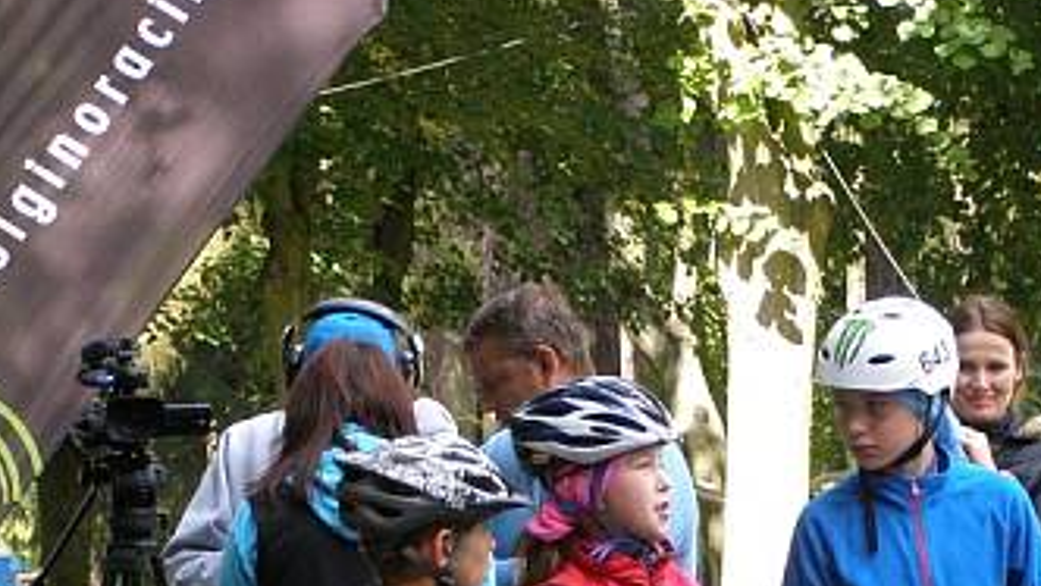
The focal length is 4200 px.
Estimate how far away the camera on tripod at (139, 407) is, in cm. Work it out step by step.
Opposite edges: (77, 424), (213, 424)
Real size ≈ 29.0 cm
Apparent size = 213 - 77 = 136 px
Distance = focal length × real size / apparent size = 4200 × 29.0 / 136 = 895.6 cm
